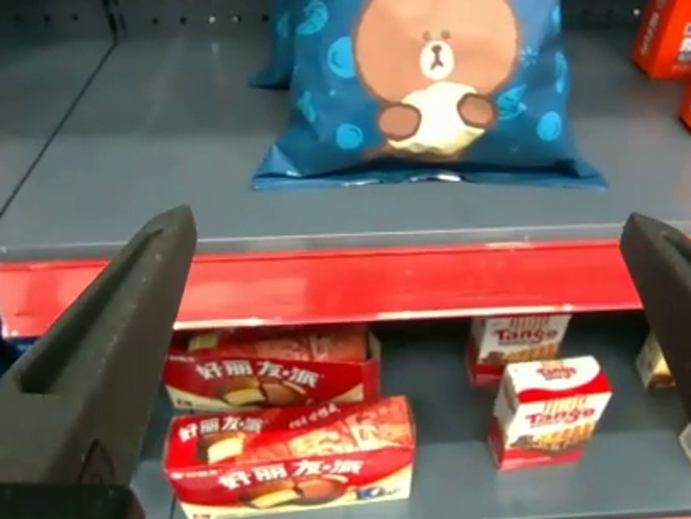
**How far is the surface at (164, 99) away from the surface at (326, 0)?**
approximately 0.187 m

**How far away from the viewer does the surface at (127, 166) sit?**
approximately 0.358 m

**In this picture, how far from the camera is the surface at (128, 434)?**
approximately 0.092 m

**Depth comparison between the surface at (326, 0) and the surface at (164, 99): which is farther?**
the surface at (164, 99)

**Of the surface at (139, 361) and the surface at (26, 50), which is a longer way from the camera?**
the surface at (26, 50)

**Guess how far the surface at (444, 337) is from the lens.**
approximately 0.744 m

